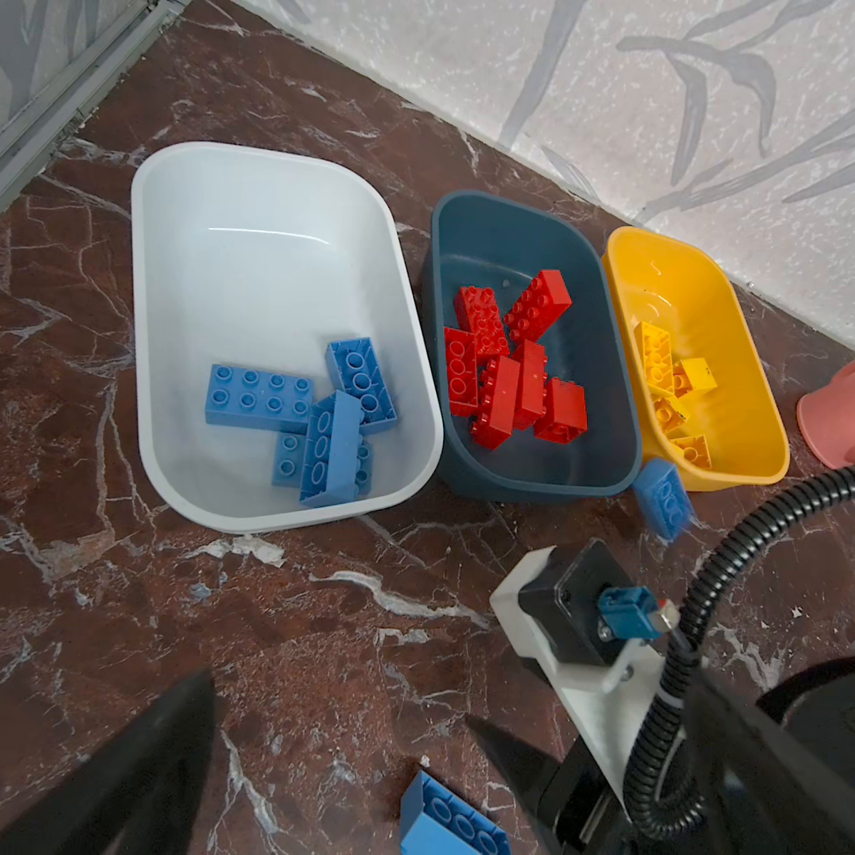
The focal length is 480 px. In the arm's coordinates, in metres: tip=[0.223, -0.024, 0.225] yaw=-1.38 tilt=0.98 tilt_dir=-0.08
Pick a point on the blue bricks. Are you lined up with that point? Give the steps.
Blue bricks: pixel (260, 392)
Where the gripper would land if it went straight down: (302, 691)
Gap right in the image: about -0.050 m
Gap up in the image: about 0.161 m
Image right, in the arm's axes = (cos(yaw), sin(yaw)) = (cos(-1.38), sin(-1.38)) = (0.190, -0.982)
Image up, in the arm's axes = (-sin(yaw), cos(yaw)) = (0.982, 0.190)
Move = gap right * image right + gap up * image up = -0.050 * (0.190, -0.982) + 0.161 * (0.982, 0.190) = (0.149, 0.080) m
New position = tip + move = (0.223, -0.024) + (0.149, 0.080) = (0.372, 0.056) m
Length of the move = sqrt(0.149^2 + 0.080^2) = 0.169 m
Lined up (within 0.02 m)? 0.169 >= 0.02, so no
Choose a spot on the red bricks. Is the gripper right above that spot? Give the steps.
Red bricks: pixel (508, 377)
Where the gripper would land if it went straight down: (302, 691)
Gap right in the image: about 0.127 m
Gap up in the image: about 0.207 m
Image right, in the arm's axes = (cos(yaw), sin(yaw)) = (cos(-1.38), sin(-1.38)) = (0.190, -0.982)
Image up, in the arm's axes = (-sin(yaw), cos(yaw)) = (0.982, 0.190)
Move = gap right * image right + gap up * image up = 0.127 * (0.190, -0.982) + 0.207 * (0.982, 0.190) = (0.227, -0.085) m
New position = tip + move = (0.223, -0.024) + (0.227, -0.085) = (0.450, -0.109) m
Length of the move = sqrt(0.227^2 + (-0.085)^2) = 0.242 m
Lined up (within 0.02 m)? 0.242 >= 0.02, so no
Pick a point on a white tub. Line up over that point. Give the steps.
White tub: pixel (249, 244)
Where the gripper would land if it went straight down: (302, 691)
Gap right in the image: about -0.078 m
Gap up in the image: about 0.286 m
Image right, in the arm's axes = (cos(yaw), sin(yaw)) = (cos(-1.38), sin(-1.38)) = (0.190, -0.982)
Image up, in the arm's axes = (-sin(yaw), cos(yaw)) = (0.982, 0.190)
Move = gap right * image right + gap up * image up = -0.078 * (0.190, -0.982) + 0.286 * (0.982, 0.190) = (0.266, 0.131) m
New position = tip + move = (0.223, -0.024) + (0.266, 0.131) = (0.489, 0.107) m
Length of the move = sqrt(0.266^2 + 0.131^2) = 0.297 m
Lined up before the move (within 0.02 m)? 0.297 >= 0.02, so no
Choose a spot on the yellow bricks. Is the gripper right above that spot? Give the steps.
Yellow bricks: pixel (667, 370)
Where the gripper would land if it went straight down: (302, 691)
Gap right in the image: about 0.281 m
Gap up in the image: about 0.237 m
Image right, in the arm's axes = (cos(yaw), sin(yaw)) = (cos(-1.38), sin(-1.38)) = (0.190, -0.982)
Image up, in the arm's axes = (-sin(yaw), cos(yaw)) = (0.982, 0.190)
Move = gap right * image right + gap up * image up = 0.281 * (0.190, -0.982) + 0.237 * (0.982, 0.190) = (0.286, -0.231) m
New position = tip + move = (0.223, -0.024) + (0.286, -0.231) = (0.509, -0.255) m
Length of the move = sqrt(0.286^2 + (-0.231)^2) = 0.368 m
Lined up (within 0.02 m)? 0.368 >= 0.02, so no
